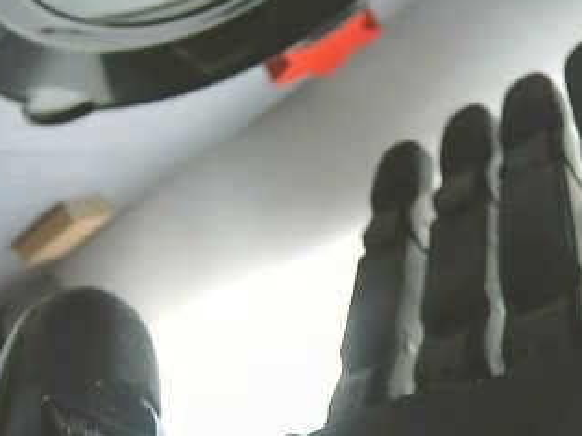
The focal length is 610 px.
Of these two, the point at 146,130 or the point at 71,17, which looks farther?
the point at 146,130

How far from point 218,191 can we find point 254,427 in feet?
0.562

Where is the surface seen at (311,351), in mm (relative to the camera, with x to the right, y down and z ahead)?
(13, 92, 416)

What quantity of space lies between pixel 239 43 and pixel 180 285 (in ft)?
0.738

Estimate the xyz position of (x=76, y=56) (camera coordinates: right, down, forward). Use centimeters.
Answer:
(-6.9, -5.2, 22.6)

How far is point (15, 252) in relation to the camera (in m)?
0.417

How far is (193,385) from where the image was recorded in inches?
17.94

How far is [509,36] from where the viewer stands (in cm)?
32.5

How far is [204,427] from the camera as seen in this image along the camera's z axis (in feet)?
1.499

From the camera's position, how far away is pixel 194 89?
0.861 ft

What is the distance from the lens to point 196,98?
1.082 ft

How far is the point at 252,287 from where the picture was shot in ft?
1.391

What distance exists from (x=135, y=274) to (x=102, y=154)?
0.140m

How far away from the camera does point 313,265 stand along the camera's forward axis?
40.4cm

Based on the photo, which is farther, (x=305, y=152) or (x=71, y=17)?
(x=305, y=152)

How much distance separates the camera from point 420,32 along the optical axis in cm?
34.6

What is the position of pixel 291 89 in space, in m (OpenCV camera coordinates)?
(0.001, -0.077, 0.387)

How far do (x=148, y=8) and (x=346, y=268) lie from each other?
0.211 meters

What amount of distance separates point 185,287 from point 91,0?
259 millimetres

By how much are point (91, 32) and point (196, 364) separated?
0.280m
